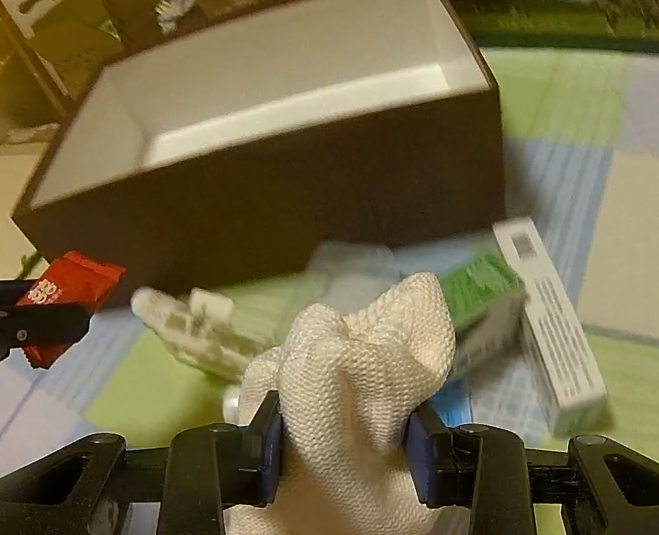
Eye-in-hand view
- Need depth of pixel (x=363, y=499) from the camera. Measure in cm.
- Around 12.2 centimeters.
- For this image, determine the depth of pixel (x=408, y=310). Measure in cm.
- Close to 14.1 centimeters.
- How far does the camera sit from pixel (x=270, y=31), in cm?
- Its depth is about 49.2 centimeters.
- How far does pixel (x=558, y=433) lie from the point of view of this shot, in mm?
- The depth is 259 millimeters.
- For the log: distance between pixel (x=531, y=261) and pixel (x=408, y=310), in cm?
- The distance is about 18.2 centimeters.
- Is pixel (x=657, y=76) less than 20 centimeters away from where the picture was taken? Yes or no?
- no
